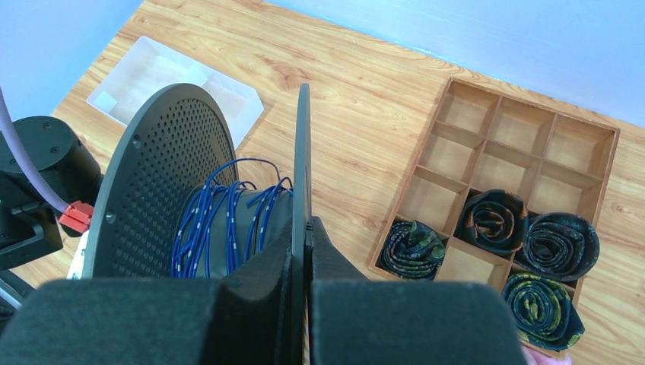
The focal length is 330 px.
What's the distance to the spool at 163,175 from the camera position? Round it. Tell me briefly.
It's about 5in away.
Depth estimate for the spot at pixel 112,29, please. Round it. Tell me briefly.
30in.
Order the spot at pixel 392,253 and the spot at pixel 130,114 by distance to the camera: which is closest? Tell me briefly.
The spot at pixel 392,253, I think.
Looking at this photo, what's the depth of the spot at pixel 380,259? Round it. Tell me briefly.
Somewhere near 19in.
